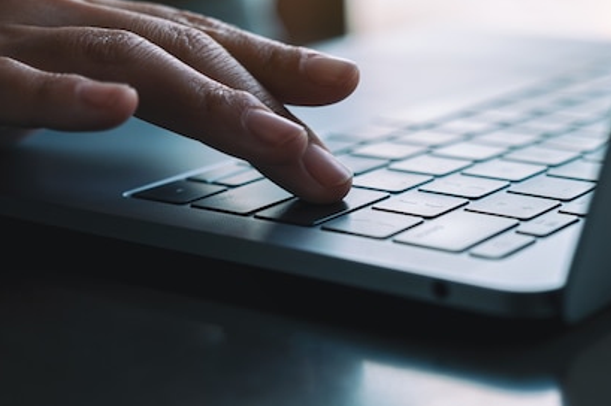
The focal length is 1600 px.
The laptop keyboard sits 46 centimeters from the camera.
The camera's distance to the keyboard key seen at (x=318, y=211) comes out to 41 centimeters.
